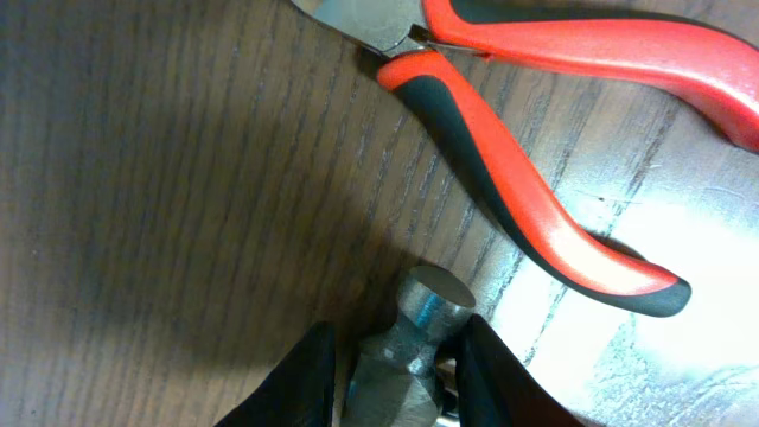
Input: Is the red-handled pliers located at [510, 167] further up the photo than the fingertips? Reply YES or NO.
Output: YES
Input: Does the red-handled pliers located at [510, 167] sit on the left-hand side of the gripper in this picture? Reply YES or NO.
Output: NO
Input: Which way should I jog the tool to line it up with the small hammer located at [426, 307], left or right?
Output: right
